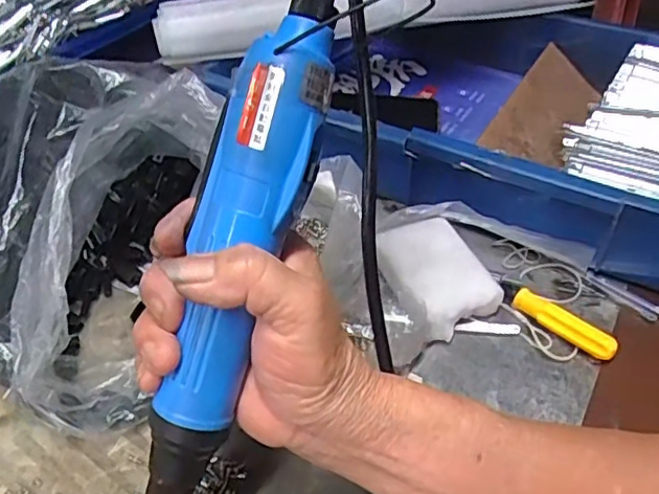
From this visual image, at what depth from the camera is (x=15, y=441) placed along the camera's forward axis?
345 mm

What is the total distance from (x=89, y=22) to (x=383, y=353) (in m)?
0.481

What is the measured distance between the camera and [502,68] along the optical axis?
0.623 meters

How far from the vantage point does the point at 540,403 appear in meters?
0.360

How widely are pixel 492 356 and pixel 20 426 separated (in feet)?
0.937

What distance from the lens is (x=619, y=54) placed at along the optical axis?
0.572 m

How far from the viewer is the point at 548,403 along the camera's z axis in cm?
35.9

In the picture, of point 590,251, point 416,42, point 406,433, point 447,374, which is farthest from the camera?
point 416,42

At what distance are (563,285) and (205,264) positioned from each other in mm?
296

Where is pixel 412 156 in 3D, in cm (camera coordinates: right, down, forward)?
(6.0, -6.5, 44.0)

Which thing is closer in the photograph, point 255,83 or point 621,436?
point 255,83

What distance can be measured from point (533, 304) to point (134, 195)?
0.299 metres

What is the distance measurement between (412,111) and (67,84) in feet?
1.029

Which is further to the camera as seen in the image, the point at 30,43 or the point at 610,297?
the point at 30,43

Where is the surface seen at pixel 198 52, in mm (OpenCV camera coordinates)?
(-109, -161, 505)

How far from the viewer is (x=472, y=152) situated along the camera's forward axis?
0.415 meters

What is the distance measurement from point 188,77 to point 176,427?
0.730 feet

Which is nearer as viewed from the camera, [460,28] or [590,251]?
[590,251]

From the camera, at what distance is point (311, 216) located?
48.2 cm

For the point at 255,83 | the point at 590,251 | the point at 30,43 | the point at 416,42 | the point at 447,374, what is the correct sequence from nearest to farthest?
the point at 255,83, the point at 447,374, the point at 590,251, the point at 30,43, the point at 416,42

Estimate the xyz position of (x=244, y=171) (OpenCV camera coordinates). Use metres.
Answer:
(-0.032, -0.028, 0.227)

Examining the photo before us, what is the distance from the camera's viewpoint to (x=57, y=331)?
308 millimetres

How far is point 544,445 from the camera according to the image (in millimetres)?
255
